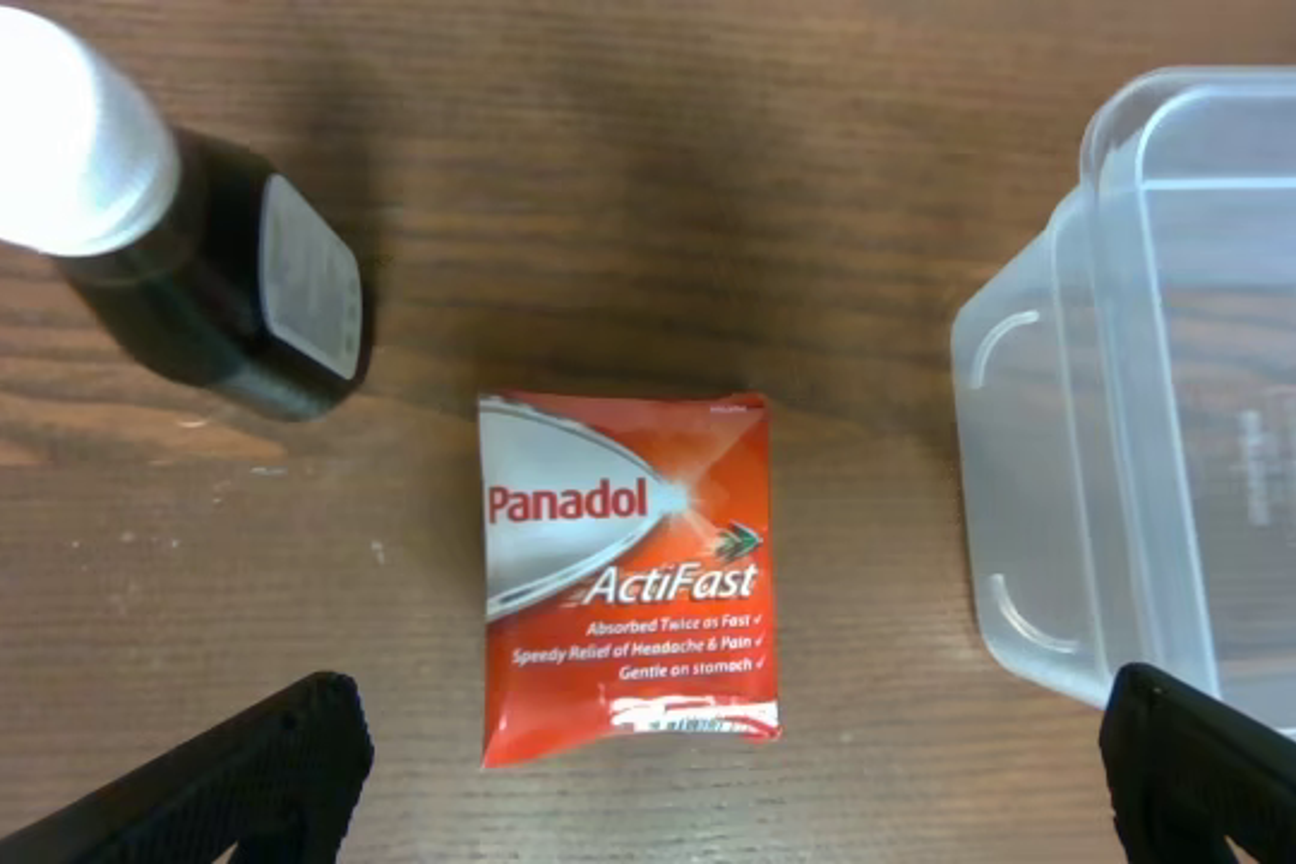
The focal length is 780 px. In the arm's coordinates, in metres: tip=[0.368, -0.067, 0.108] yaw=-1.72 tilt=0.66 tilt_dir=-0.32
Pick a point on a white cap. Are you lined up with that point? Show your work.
White cap: pixel (51, 133)
Going straight down, the gripper lands at: (664, 652)
Error right in the picture ≈ -0.090 m
Error up in the picture ≈ 0.074 m
Picture right, in the arm's axes = (cos(yaw), sin(yaw)) = (cos(-1.72), sin(-1.72)) = (-0.149, -0.989)
Picture up, in the arm's axes = (-sin(yaw), cos(yaw)) = (0.989, -0.149)
Move = error right × picture right + error up × picture up = -0.090 × (-0.149, -0.989) + 0.074 × (0.989, -0.149) = (0.087, 0.078) m
Target = tip + move = (0.368, -0.067) + (0.087, 0.078) = (0.455, 0.011) m
Length of the move = √(0.087² + 0.078²) = 0.117 m
Lined up (within 0.02 m)? 0.117 ≥ 0.02, so no
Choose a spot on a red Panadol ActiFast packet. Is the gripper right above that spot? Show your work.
Red Panadol ActiFast packet: pixel (632, 572)
Going straight down, the gripper lands at: (664, 652)
Error right in the picture ≈ -0.008 m
Error up in the picture ≈ 0.018 m
Picture right, in the arm's axes = (cos(yaw), sin(yaw)) = (cos(-1.72), sin(-1.72)) = (-0.149, -0.989)
Picture up, in the arm's axes = (-sin(yaw), cos(yaw)) = (0.989, -0.149)
Move = error right × picture right + error up × picture up = -0.008 × (-0.149, -0.989) + 0.018 × (0.989, -0.149) = (0.019, 0.005) m
Target = tip + move = (0.368, -0.067) + (0.019, 0.005) = (0.387, -0.062) m
Length of the move = √(0.019² + 0.005²) = 0.01965 m
Lined up (within 0.02 m)? 0.01965 < 0.02, so yes
